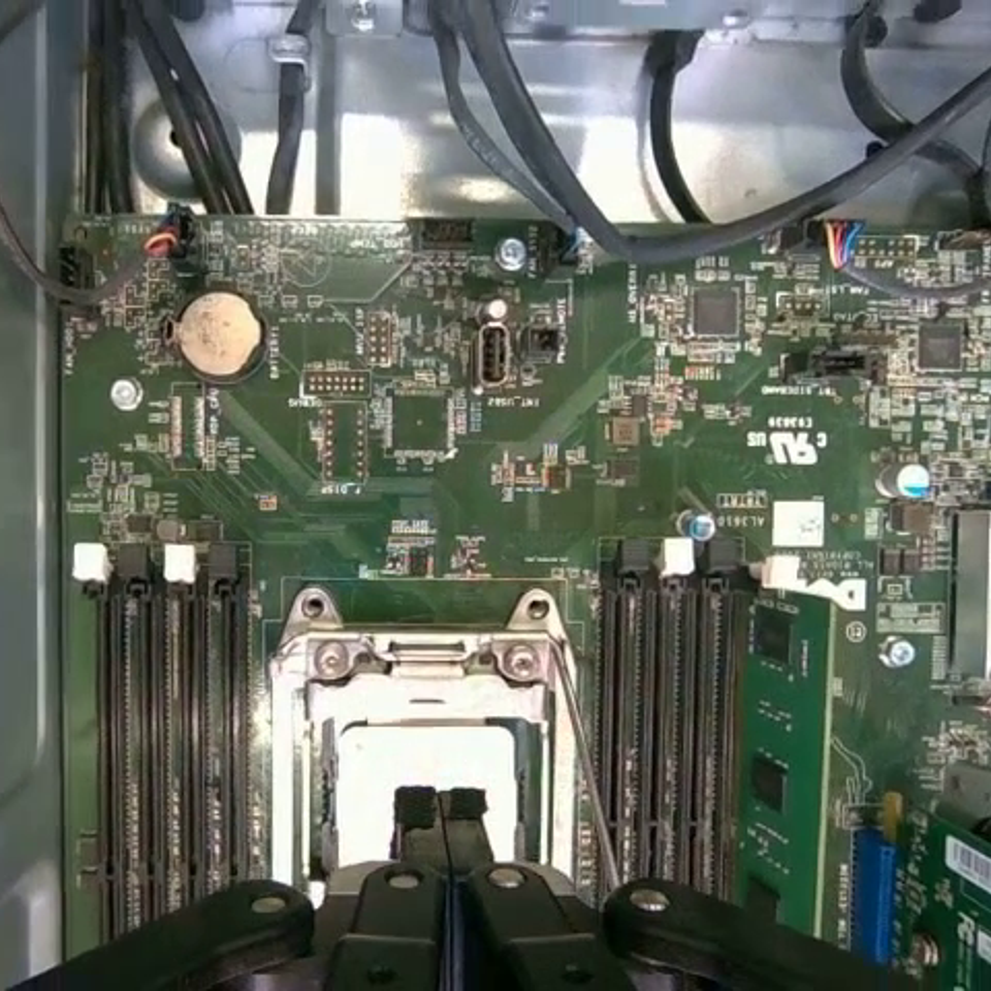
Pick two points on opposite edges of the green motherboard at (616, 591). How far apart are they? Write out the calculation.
Actual size ≈ 22.5 cm
Edge pixels: (65, 582), (956, 598)
Size in the image = √((956 − 65)² + (598 − 582)²) = 891 px
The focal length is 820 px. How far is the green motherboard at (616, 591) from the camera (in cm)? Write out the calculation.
Depth = focal length × actual size / size in the image = 820 × 22.5 / 891 = 20.7 cm
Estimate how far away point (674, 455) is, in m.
0.205
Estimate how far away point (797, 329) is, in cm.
20.5
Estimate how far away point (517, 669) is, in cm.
19.9
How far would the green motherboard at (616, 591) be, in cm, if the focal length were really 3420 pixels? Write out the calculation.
Depth = focal length × actual size / size in the image = 3420 × 22.5 / 891 = 86.4 cm
